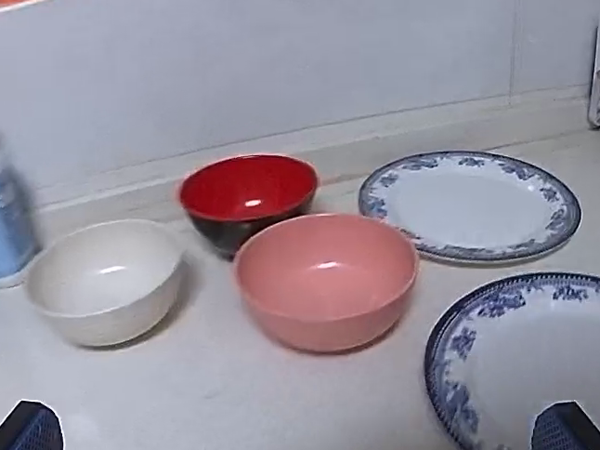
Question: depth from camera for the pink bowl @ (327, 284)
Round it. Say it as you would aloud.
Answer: forty-three centimetres

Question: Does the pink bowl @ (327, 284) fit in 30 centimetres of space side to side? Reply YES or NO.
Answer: YES

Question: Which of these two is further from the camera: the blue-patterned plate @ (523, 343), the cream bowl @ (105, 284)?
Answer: the cream bowl

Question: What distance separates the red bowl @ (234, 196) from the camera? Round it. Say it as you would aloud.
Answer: fifty-two centimetres

